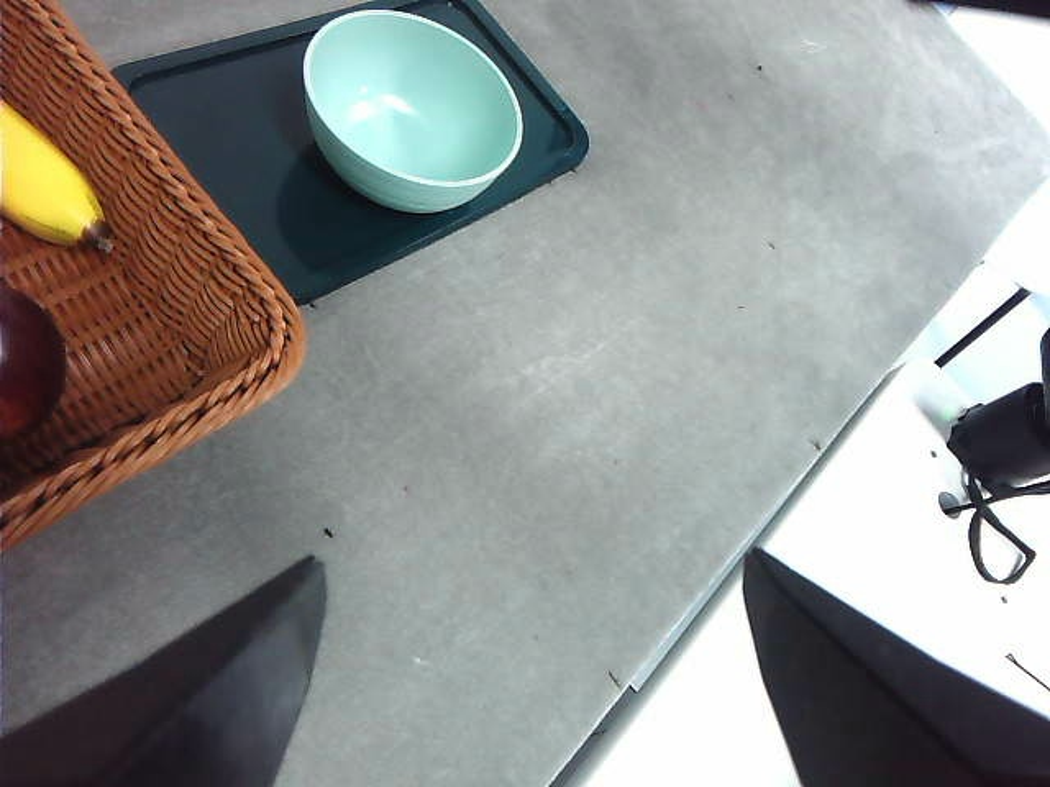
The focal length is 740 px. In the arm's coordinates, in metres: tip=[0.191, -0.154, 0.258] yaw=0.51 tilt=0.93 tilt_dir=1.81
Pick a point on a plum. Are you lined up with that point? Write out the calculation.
Plum: pixel (25, 358)
Spot straight below the gripper: (355, 733)
Gap right in the image ≈ -0.143 m
Gap up in the image ≈ 0.115 m
Image right, in the arm's axes = (cos(yaw), sin(yaw)) = (cos(0.51), sin(0.51)) = (0.873, 0.488)
Image up, in the arm's axes = (-sin(yaw), cos(yaw)) = (-0.488, 0.873)
Move = gap right · image right + gap up · image up = -0.143 · (0.873, 0.488) + 0.115 · (-0.488, 0.873) = (-0.181, 0.031) m
Target = tip + move = (0.191, -0.154) + (-0.181, 0.031) = (0.010, -0.123) m
Length of the move = √((-0.181)² + 0.031²) = 0.184 m
Lined up (within 0.02 m)? 0.184 ≥ 0.02, so no
